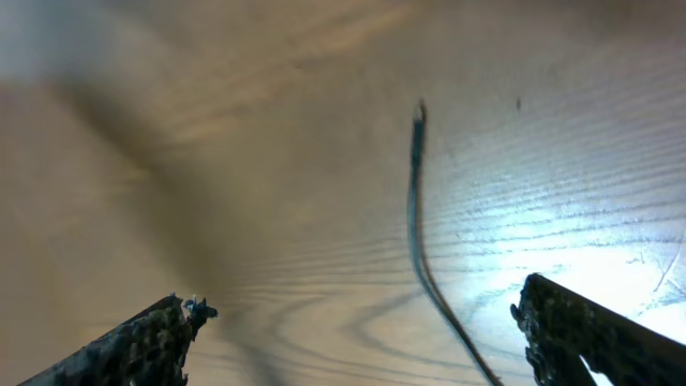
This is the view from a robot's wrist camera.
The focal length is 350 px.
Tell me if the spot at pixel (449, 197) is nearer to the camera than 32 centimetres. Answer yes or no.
yes
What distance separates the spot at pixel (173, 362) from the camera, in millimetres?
84 millimetres
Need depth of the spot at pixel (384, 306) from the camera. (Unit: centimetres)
28.9 centimetres
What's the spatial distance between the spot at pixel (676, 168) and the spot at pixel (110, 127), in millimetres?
509 millimetres
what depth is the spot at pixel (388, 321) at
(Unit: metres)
0.291 metres
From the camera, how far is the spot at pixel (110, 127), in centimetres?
41.4 centimetres
